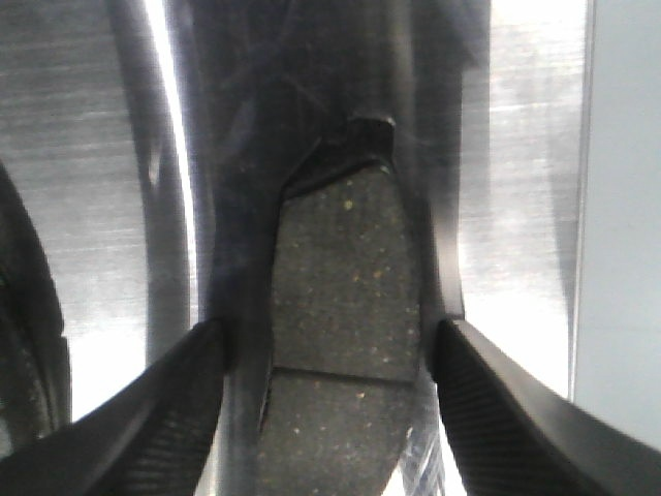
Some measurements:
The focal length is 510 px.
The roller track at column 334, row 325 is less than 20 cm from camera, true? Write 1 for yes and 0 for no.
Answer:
I can't tell, because I don't see any roller track.
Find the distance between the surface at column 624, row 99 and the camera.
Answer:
11.1 cm.
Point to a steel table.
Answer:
column 83, row 155
